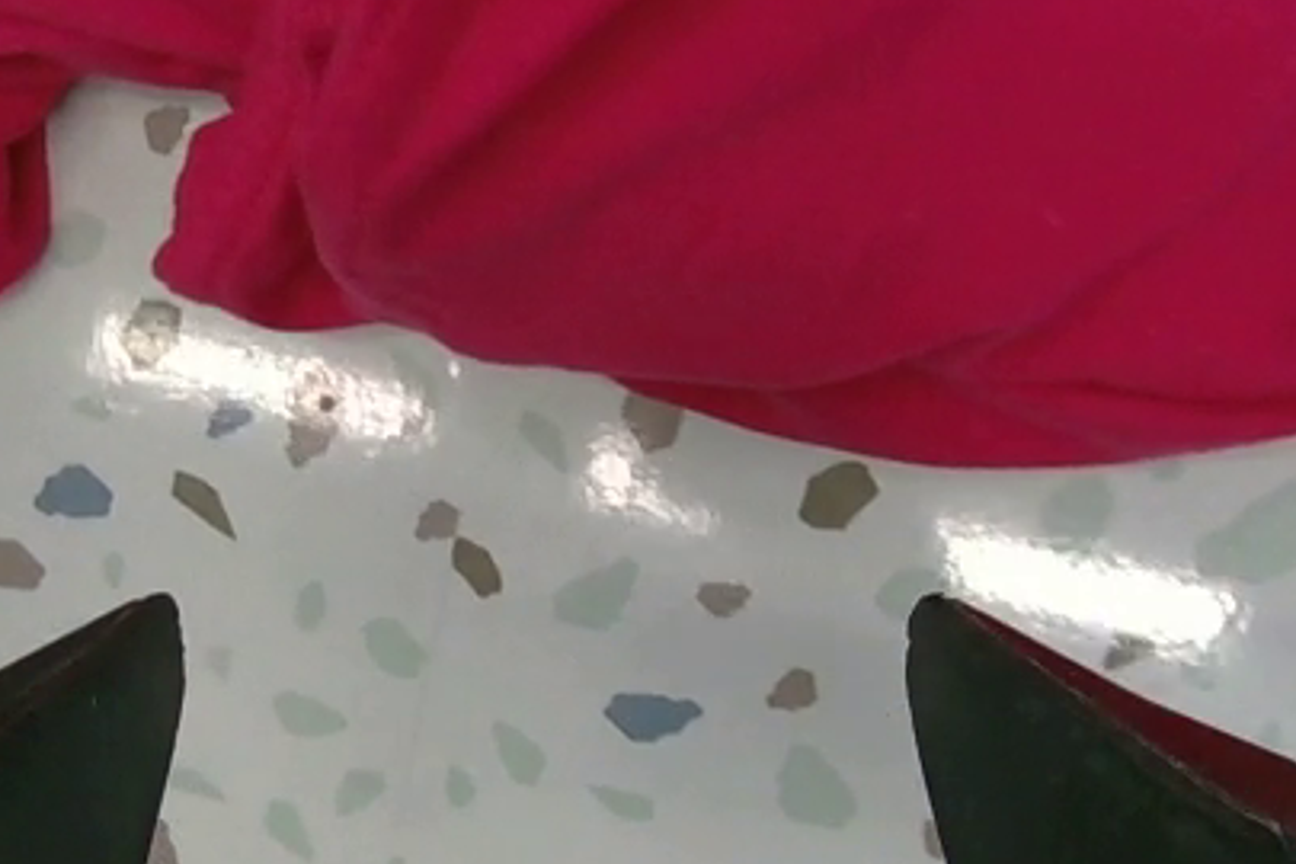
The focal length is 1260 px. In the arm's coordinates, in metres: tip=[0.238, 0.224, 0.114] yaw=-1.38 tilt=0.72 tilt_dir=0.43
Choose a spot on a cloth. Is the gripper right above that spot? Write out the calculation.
Cloth: at (971, 78)
Going straight down, the gripper lands at: (656, 476)
Error right in the image ≈ 0.052 m
Error up in the image ≈ 0.070 m
Image right, in the arm's axes = (cos(yaw), sin(yaw)) = (cos(-1.38), sin(-1.38)) = (0.190, -0.982)
Image up, in the arm's axes = (-sin(yaw), cos(yaw)) = (0.982, 0.190)
Move = error right × image right + error up × image up = 0.052 × (0.190, -0.982) + 0.070 × (0.982, 0.190) = (0.079, -0.038) m
Goal = tip + move = (0.238, 0.224) + (0.079, -0.038) = (0.317, 0.186) m
Length of the move = √(0.079² + (-0.038)²) = 0.088 m
Lined up (within 0.02 m)? 0.088 ≥ 0.02, so no
